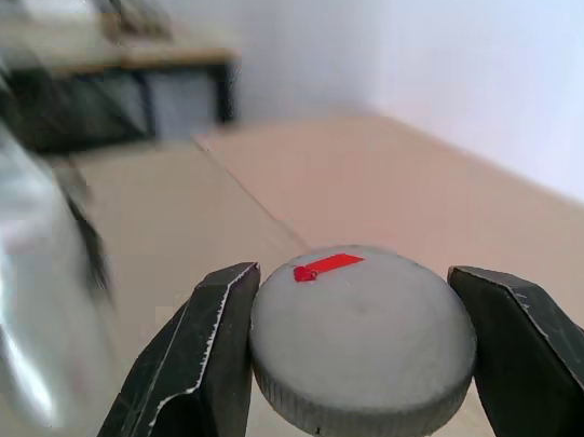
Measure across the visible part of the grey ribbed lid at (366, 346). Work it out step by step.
True size ~ 4.3 cm
Edge pixels: (252, 346), (475, 346)
Size in the image = 475 - 252 = 223 px
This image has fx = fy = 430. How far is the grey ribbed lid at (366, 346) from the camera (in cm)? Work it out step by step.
Distance = focal length * true size / size in the image = 430 * 4.3 / 223 = 8.3 cm
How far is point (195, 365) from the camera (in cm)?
6.1
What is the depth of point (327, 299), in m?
0.090
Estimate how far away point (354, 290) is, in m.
0.093
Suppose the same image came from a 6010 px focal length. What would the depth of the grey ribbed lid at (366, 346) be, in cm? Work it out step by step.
Distance = focal length * true size / size in the image = 6010 * 4.3 / 223 = 115.9 cm
